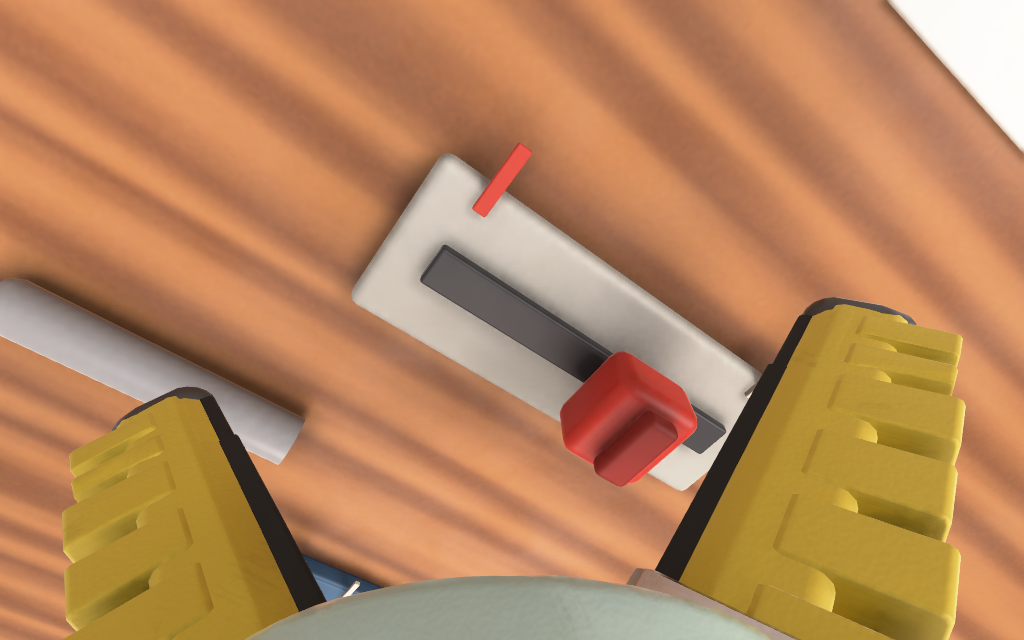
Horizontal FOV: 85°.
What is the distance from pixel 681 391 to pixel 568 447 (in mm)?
34

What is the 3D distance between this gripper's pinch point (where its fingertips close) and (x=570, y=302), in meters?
0.05

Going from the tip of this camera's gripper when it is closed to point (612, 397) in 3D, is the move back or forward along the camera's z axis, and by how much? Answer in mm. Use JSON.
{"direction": "forward", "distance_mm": 21}

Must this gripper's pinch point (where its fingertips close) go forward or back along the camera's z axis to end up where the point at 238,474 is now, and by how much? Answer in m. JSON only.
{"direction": "back", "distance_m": 0.028}

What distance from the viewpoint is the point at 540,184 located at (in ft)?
0.48

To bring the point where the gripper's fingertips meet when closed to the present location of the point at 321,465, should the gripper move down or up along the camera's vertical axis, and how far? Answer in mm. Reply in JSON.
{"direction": "down", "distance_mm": 33}

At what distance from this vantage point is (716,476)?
0.242ft

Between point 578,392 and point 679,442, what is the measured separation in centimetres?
2.9

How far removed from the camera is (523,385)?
170 millimetres

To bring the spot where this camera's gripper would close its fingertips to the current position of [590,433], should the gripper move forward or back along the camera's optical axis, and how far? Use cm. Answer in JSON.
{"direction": "forward", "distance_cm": 2.5}

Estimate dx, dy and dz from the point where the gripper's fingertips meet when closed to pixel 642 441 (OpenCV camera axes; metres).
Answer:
(0.032, 0.012, 0.018)

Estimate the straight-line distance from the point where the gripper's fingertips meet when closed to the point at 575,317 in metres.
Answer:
0.05

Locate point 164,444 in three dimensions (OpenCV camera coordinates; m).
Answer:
(-0.059, 0.021, 0.095)

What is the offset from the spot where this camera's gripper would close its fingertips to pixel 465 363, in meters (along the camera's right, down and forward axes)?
(-0.013, -0.005, 0.049)

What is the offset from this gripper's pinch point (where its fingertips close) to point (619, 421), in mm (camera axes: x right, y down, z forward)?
(28, 8, 23)

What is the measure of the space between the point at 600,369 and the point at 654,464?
28 mm

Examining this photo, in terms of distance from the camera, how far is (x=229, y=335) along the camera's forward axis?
16.9 centimetres

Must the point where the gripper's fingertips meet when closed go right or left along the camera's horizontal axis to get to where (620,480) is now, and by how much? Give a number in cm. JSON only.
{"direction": "right", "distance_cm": 2.8}

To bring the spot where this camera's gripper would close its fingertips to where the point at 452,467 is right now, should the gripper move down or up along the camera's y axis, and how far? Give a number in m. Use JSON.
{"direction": "down", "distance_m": 0.034}

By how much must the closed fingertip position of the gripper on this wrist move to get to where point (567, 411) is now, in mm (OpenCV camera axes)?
(16, 7, 34)
